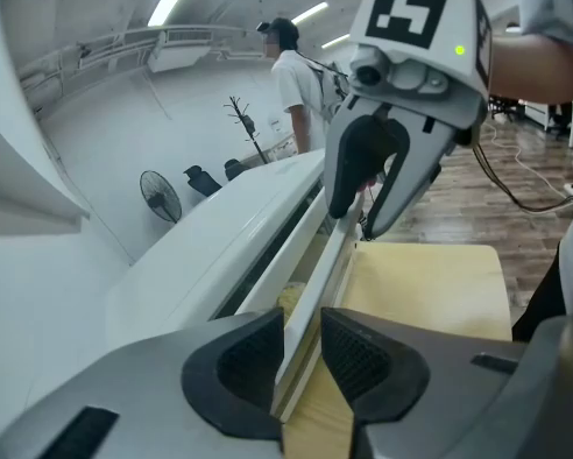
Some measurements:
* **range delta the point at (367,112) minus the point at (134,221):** -1.912 m
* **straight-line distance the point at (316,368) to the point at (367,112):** 0.384 m
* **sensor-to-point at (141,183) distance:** 1.833 m
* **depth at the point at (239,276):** 0.141 m
